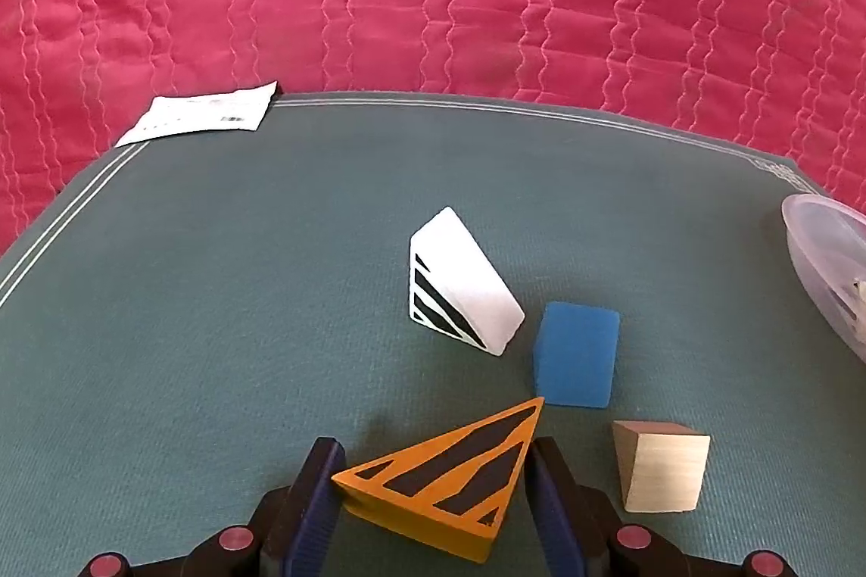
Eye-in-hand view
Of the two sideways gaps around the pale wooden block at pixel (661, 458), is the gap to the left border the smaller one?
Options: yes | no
no
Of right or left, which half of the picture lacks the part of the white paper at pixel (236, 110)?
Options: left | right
right
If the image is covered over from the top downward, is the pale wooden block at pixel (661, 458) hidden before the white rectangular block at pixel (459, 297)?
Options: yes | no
no
